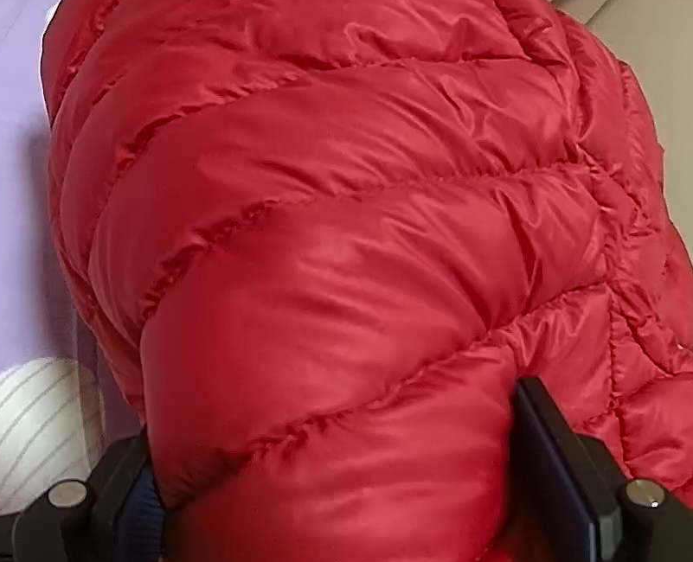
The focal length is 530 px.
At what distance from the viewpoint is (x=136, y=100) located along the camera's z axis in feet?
0.34

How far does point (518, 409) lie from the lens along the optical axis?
0.10 m

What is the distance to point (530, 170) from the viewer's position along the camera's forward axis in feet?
0.37

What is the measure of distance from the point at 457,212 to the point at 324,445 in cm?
4.8

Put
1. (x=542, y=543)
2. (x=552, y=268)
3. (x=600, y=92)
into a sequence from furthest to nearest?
1. (x=600, y=92)
2. (x=552, y=268)
3. (x=542, y=543)

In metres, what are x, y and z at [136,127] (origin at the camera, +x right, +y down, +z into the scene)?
(-0.044, -0.031, 0.101)

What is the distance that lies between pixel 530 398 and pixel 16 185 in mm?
257

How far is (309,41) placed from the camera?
4.13 inches

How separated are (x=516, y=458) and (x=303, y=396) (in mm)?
45

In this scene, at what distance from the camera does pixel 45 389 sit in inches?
7.54

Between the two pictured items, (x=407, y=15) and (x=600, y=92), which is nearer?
(x=407, y=15)

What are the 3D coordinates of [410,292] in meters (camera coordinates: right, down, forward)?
(0.011, 0.002, 0.090)

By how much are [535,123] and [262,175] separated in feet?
0.21

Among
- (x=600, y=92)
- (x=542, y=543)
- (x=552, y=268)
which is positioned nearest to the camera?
(x=542, y=543)

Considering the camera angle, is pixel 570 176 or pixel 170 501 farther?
pixel 570 176

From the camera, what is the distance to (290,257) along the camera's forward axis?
0.280ft

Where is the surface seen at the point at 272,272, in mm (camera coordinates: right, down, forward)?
(-12, -1, 85)

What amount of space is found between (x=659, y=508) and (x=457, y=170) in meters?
0.07

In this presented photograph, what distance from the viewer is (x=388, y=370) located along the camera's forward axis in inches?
3.39

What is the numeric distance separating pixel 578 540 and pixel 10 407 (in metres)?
0.20

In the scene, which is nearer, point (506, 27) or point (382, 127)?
point (382, 127)

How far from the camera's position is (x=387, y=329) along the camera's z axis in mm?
87

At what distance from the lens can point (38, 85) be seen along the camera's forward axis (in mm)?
276
